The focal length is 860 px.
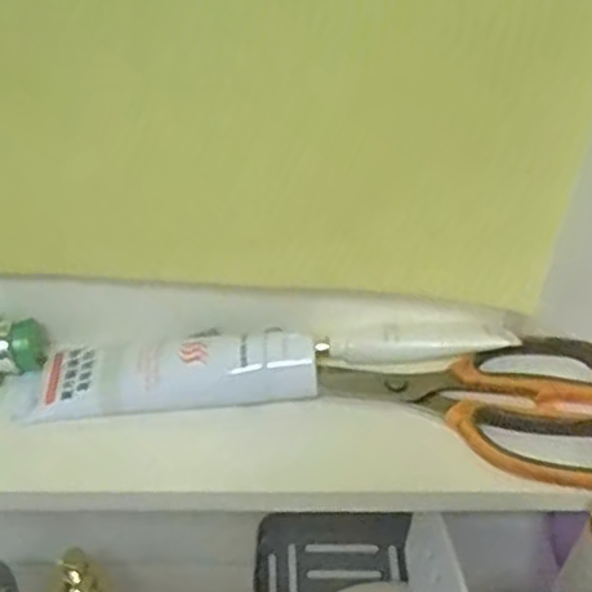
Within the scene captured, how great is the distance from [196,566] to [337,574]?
5.27 inches

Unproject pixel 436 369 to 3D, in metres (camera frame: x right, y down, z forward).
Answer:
(0.074, 0.040, 0.457)

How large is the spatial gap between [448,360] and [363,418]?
0.201 ft

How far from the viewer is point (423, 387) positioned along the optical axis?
448 mm

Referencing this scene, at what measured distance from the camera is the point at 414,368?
45.9 centimetres

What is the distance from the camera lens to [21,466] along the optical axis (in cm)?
41.0

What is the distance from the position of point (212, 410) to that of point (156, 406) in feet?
0.092

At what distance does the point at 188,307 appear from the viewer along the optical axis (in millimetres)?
444

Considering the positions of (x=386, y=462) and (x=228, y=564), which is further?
(x=228, y=564)

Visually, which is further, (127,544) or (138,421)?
(127,544)

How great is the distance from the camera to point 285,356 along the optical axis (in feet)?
1.386

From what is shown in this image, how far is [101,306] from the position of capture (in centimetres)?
44.6

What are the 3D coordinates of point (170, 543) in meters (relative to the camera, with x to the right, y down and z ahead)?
(-0.096, 0.191, 0.640)

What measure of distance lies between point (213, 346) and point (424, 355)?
115 millimetres

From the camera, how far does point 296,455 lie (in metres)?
0.421

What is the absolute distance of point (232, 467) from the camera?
0.412m

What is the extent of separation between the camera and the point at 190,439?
41.6cm

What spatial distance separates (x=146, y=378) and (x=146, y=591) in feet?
0.973

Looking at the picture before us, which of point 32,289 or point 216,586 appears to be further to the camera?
point 216,586

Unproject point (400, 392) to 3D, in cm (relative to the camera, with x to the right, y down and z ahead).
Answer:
(5.4, 5.1, 44.5)

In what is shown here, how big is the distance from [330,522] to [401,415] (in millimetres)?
183
